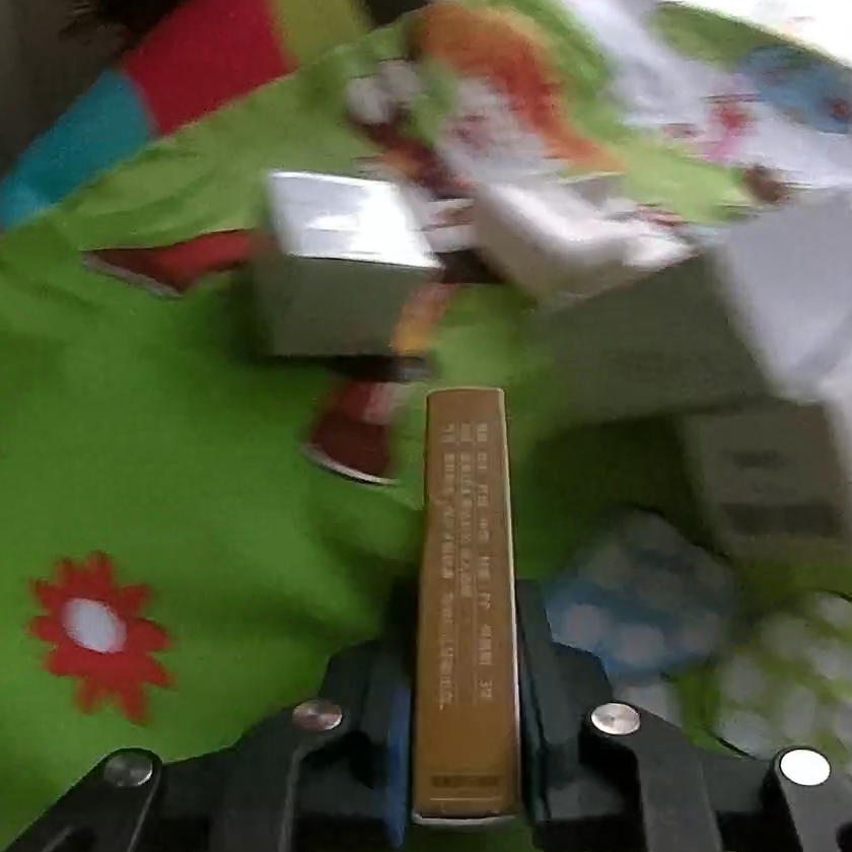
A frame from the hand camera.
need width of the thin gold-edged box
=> Approx. 1.5 centimeters.
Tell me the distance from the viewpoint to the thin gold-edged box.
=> Approx. 9.7 centimeters.
